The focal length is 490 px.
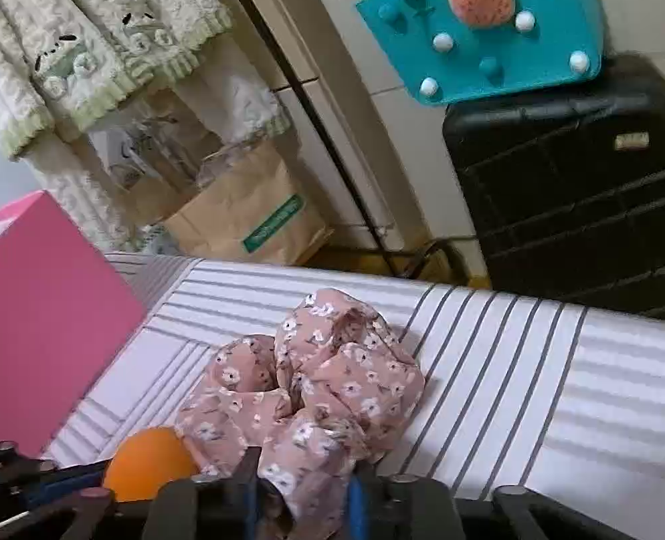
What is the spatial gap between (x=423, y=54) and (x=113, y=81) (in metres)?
0.590

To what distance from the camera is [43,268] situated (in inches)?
10.24

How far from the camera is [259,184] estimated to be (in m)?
1.151

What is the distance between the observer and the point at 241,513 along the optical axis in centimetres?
8.9

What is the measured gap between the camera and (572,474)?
0.128 metres

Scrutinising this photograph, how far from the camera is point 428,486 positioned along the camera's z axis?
0.301ft

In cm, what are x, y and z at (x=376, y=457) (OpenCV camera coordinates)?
(1.4, 5.8, 14.7)

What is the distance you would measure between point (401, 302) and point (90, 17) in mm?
971

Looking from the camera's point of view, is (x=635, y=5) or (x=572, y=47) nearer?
(x=572, y=47)

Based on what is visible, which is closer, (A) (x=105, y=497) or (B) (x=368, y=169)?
(A) (x=105, y=497)

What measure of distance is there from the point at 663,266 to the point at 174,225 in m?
0.982

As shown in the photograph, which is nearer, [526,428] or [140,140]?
[526,428]

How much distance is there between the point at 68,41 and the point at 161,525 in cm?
100.2

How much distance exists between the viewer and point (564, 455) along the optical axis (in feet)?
0.441

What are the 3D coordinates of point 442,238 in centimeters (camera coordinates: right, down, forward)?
(25.5, -7.8, 114.5)

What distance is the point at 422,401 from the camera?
17.3cm

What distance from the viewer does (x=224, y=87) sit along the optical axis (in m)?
1.126
